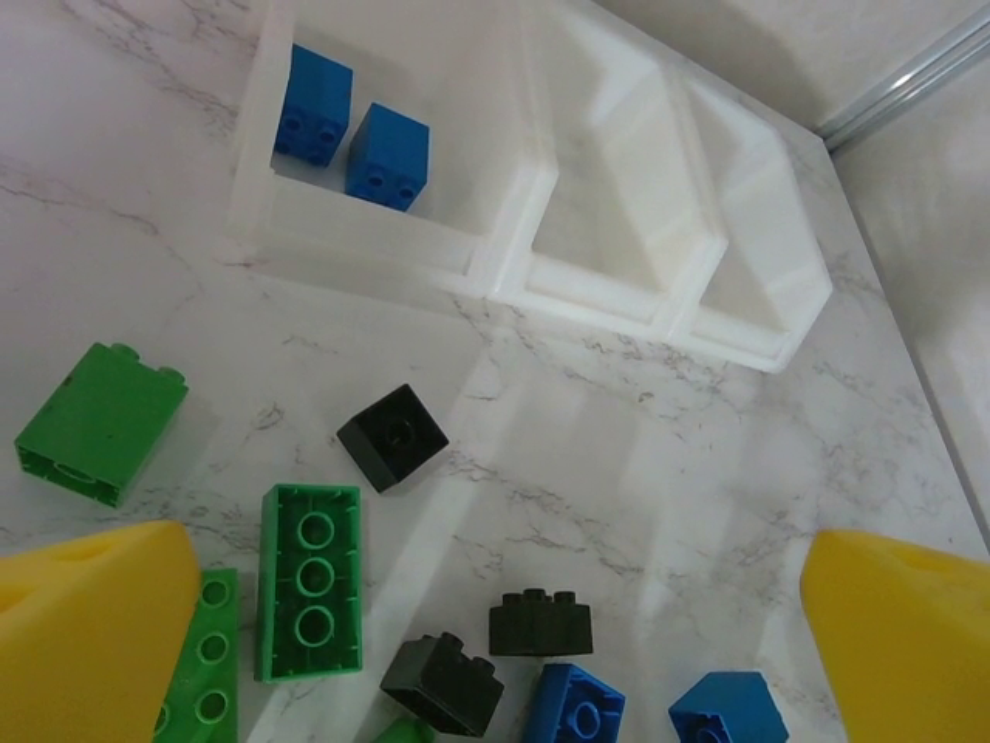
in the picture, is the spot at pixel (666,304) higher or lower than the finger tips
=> higher
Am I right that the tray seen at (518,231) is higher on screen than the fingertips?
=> yes
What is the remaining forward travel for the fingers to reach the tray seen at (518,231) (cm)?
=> 21.1
